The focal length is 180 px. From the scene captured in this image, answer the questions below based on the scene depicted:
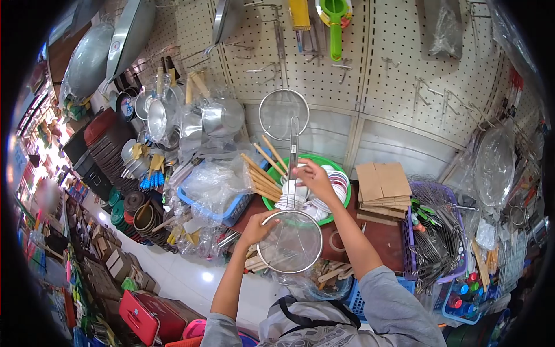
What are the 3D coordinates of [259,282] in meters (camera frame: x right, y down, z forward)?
(-0.204, 0.855, 1.226)

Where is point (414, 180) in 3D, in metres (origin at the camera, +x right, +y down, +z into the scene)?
(0.562, 0.023, 0.624)

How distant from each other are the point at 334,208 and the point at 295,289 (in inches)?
44.16

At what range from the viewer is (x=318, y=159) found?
2.521 feet

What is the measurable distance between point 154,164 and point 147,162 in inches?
2.24

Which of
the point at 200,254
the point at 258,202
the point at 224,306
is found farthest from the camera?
the point at 200,254

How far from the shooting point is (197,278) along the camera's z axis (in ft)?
4.353

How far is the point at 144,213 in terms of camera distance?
1013mm

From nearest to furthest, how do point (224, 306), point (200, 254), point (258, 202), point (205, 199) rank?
point (224, 306)
point (205, 199)
point (258, 202)
point (200, 254)

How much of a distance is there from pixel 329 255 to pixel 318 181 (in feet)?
1.248

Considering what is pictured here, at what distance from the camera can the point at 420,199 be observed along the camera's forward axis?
61.7 cm

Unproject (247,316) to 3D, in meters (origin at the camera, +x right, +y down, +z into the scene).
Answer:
(-0.359, 1.366, 1.288)

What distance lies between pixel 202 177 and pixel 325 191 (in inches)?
18.48

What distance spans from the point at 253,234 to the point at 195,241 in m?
0.764

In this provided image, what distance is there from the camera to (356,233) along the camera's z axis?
38.7 centimetres

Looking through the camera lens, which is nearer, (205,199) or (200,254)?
(205,199)

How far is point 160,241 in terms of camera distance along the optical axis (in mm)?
1122

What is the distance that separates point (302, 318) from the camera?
34.2 centimetres

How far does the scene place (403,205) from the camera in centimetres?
55.1

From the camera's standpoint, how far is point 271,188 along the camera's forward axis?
0.663 m

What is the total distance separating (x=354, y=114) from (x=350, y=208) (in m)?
0.419

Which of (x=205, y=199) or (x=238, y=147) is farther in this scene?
(x=238, y=147)

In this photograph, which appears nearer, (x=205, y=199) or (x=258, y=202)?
(x=205, y=199)
